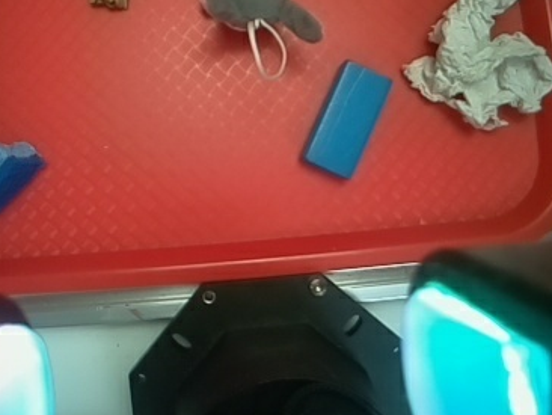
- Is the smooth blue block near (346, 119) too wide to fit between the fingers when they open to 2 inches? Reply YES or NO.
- NO.
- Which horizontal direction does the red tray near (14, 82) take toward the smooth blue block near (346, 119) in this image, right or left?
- Right.
